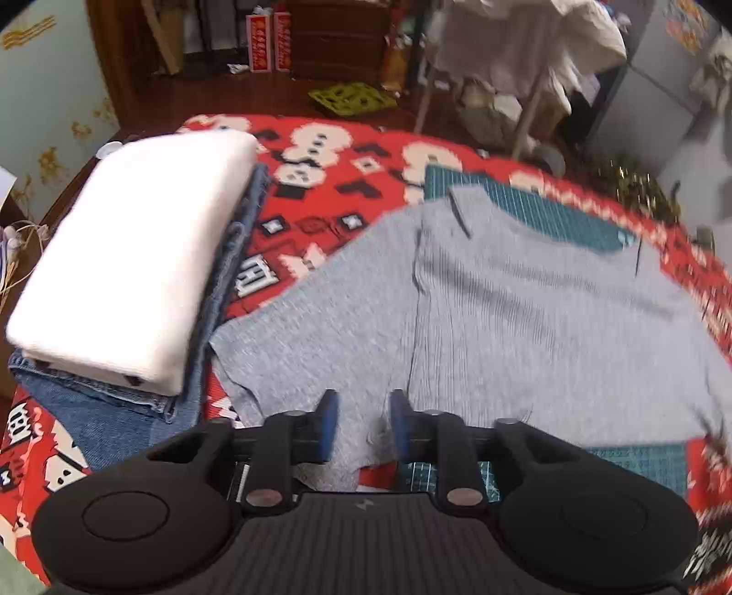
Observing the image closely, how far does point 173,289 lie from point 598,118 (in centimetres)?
183.3

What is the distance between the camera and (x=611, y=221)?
1.137 feet

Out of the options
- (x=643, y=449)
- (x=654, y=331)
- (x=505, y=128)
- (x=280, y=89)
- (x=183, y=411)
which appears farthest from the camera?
(x=280, y=89)

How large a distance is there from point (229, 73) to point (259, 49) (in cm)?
26.0

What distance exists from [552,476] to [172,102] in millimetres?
2099

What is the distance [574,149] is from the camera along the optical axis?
4.451 feet

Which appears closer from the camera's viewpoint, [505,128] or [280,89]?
[505,128]

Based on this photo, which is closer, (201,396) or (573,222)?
(201,396)

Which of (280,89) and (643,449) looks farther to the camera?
(280,89)

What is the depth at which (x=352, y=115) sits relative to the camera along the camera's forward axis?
4.053ft

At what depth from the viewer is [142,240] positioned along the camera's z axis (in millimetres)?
172

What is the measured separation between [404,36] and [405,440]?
172.7 centimetres

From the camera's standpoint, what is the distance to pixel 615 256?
0.30 m

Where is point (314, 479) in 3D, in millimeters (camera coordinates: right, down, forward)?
(-30, 94, 183)

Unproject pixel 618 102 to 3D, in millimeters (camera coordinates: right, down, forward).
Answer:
(1182, -1013, 1008)

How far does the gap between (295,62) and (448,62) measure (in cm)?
107.9

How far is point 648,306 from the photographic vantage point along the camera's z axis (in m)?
0.27

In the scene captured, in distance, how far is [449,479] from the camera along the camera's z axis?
0.07 meters

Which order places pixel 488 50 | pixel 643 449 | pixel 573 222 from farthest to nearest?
pixel 488 50
pixel 573 222
pixel 643 449

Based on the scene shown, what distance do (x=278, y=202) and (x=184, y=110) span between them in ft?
5.37

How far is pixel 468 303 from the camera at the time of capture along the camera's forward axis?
0.824ft

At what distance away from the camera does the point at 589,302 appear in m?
0.26

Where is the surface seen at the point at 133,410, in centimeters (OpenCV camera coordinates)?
(-14.9, 5.8, 17.5)
